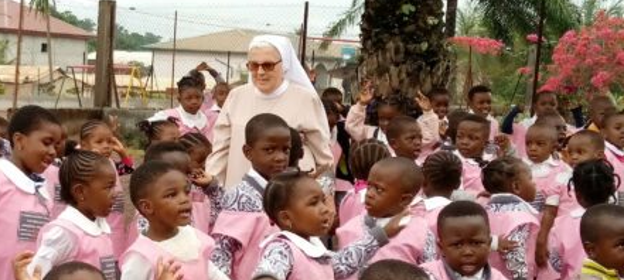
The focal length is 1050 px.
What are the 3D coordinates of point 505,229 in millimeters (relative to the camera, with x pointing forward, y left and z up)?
(4905, -884, -414)

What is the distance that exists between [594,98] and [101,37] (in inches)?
242

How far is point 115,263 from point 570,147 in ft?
9.75

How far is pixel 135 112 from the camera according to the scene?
51.3 feet

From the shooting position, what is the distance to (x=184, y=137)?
226 inches

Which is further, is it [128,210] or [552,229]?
[128,210]

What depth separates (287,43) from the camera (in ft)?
18.6

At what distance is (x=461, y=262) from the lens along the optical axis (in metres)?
3.76

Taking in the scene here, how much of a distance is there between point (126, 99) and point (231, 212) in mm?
21361

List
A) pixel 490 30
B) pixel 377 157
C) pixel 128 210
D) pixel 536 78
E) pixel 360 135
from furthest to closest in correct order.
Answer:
1. pixel 490 30
2. pixel 536 78
3. pixel 128 210
4. pixel 360 135
5. pixel 377 157

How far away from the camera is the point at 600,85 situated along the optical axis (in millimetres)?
13460

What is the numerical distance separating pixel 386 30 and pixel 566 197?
314 cm

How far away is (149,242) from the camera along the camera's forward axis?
3640 millimetres

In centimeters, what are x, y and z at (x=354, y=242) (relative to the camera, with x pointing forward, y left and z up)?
(410, -16, -40)

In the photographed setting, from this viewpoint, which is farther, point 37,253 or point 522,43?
point 522,43

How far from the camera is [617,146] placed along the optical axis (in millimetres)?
7179

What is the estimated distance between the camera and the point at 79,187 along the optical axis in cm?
380

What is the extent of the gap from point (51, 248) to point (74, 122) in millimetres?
7025

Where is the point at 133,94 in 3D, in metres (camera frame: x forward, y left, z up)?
(26.85, 4.60, 1.19)

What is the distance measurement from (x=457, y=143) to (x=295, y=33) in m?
9.08

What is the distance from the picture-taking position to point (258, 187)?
4309 mm

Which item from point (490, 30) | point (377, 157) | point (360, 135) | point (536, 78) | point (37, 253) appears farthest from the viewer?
point (490, 30)
